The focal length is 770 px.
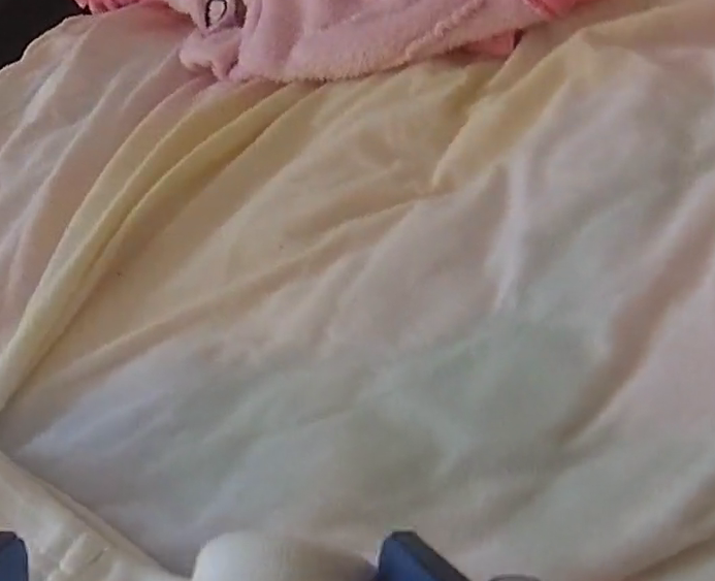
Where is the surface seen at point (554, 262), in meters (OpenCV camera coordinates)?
(0.073, -0.011, 0.278)

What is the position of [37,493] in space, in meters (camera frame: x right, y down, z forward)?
(-0.113, 0.073, 0.252)

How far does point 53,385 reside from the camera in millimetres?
317

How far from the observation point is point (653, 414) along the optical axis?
0.216 meters

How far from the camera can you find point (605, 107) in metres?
0.326

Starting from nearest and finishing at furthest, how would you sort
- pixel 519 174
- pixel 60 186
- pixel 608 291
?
pixel 608 291 → pixel 519 174 → pixel 60 186

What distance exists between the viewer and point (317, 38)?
435 millimetres

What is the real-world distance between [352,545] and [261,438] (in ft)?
0.200

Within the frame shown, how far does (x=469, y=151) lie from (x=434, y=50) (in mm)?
86

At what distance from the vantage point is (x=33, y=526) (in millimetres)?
240

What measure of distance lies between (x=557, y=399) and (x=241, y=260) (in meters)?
0.166

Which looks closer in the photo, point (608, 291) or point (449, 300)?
point (608, 291)

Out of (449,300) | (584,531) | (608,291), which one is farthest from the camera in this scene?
(449,300)

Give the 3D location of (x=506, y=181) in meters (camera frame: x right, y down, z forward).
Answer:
(0.064, -0.047, 0.324)

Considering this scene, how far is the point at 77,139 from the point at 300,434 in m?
0.312

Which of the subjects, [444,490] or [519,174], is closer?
[444,490]

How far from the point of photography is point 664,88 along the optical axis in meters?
0.323

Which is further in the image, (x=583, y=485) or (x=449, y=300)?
(x=449, y=300)

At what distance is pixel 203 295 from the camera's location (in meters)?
0.333

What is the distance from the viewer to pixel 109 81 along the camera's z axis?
551mm

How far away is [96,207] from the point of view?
16.07 inches

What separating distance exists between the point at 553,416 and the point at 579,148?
0.134m

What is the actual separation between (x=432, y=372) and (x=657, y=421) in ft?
0.268
